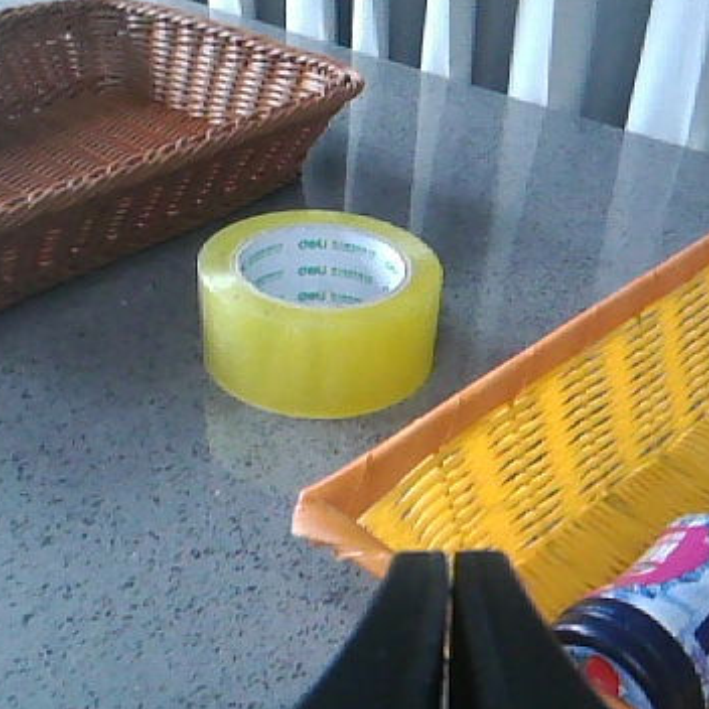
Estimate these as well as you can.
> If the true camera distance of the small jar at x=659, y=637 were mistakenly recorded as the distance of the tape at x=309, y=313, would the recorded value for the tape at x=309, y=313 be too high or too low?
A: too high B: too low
B
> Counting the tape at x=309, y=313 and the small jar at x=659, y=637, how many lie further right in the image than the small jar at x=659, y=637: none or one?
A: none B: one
A
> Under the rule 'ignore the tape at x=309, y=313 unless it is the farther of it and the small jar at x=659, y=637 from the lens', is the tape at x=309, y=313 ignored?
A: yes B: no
B
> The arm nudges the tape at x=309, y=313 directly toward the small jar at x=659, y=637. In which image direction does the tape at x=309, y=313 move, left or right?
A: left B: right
B
